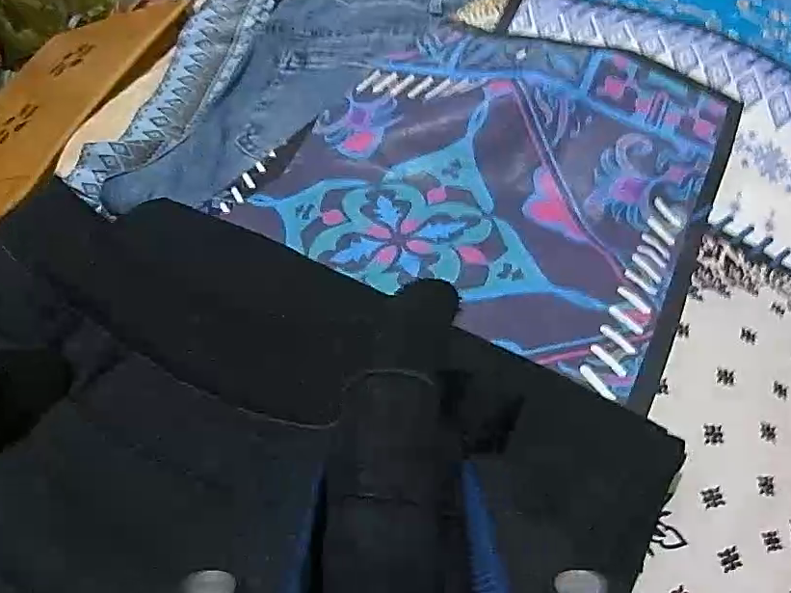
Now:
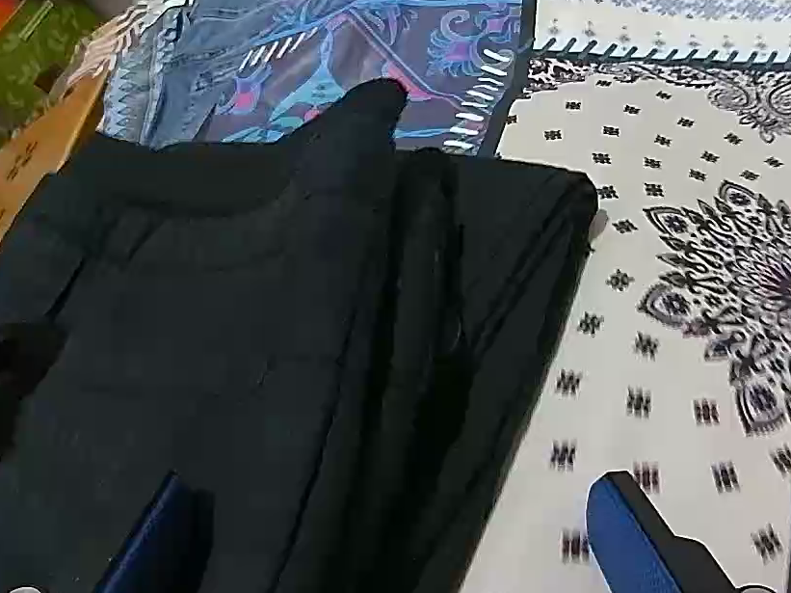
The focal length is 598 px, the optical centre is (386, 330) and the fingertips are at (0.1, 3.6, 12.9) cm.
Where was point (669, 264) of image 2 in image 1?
out of view
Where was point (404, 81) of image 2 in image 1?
[554, 204]
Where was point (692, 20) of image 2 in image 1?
out of view
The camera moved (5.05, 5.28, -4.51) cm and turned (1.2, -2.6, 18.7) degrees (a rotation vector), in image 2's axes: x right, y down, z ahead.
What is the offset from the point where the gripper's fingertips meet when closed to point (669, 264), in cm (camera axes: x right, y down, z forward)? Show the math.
Same point in image 1: out of view, so can't triangulate
Depth ~ 15.7 cm
Right of the camera ~ 8.1 cm
Down from the camera ~ -1.9 cm
From the fingertips = (right, down, depth) - fingertips = (8.1, -1.9, 15.7) - (0.1, 3.6, 12.9) = (8.0, -5.5, 2.8) cm
Between the fingers? no
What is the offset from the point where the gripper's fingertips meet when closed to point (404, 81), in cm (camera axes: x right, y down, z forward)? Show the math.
Same point in image 1: (554, 204)
Lens distortion: small
Without the rotation = (554, 204) rotated by (-1.2, 2.6, -18.7) degrees = (534, 164)
Shift in x = 534 - 404 = 130 px
Pixels from centre = 534 - 386 = 148 px
Depth = (focal length * move right - pixels from centre * move ahead) / shift = (598 * 5.05 - 148 * (-4.51)) / 130 = (3019.9 - (-667.48)) / 130 = 3687.38 / 130 = 28.4 cm
Right of the camera ~ 0.9 cm
Down from the camera ~ -12.6 cm
From the fingertips = (right, down, depth) - fingertips = (0.9, -12.6, 28.4) - (0.1, 3.6, 12.9) = (0.8, -16.2, 15.5) cm
Between the fingers? no
